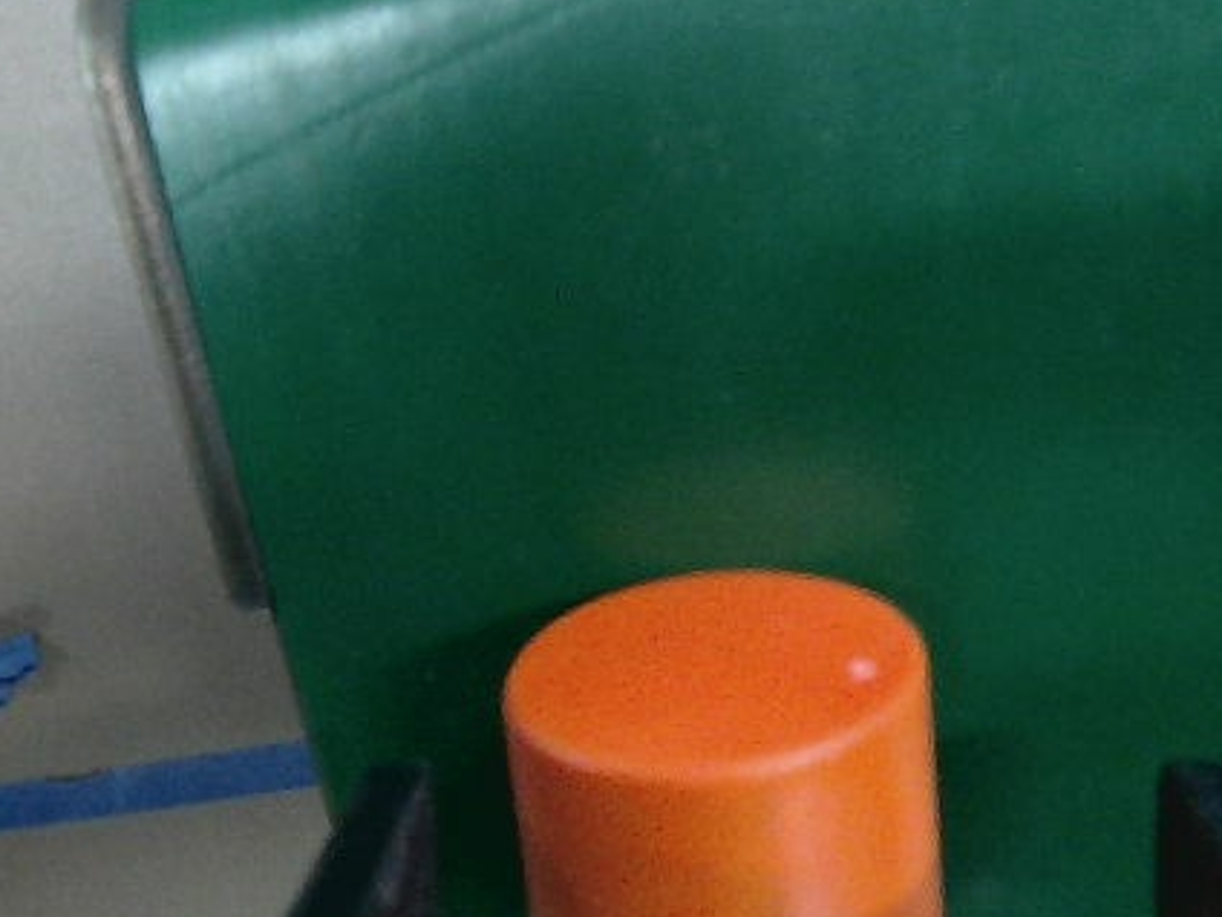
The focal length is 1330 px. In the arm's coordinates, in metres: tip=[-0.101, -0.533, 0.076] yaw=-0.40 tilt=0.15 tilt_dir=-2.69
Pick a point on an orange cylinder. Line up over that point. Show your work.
Orange cylinder: pixel (721, 736)
Spot straight below the gripper: (802, 790)
Offset right in the picture ≈ -0.008 m
Offset up in the picture ≈ 0.021 m
Picture right, in the arm's axes = (cos(yaw), sin(yaw)) = (cos(-0.40), sin(-0.40)) = (0.921, -0.389)
Picture up, in the arm's axes = (-sin(yaw), cos(yaw)) = (0.389, 0.921)
Move = offset right × picture right + offset up × picture up = -0.008 × (0.921, -0.389) + 0.021 × (0.389, 0.921) = (0.001, 0.022) m
New position = tip + move = (-0.101, -0.533) + (0.001, 0.022) = (-0.100, -0.511) m
Distance to move = √(0.001² + 0.022²) = 0.022 m
Already lined up (within 0.02 m)? 0.022 ≥ 0.02, so no
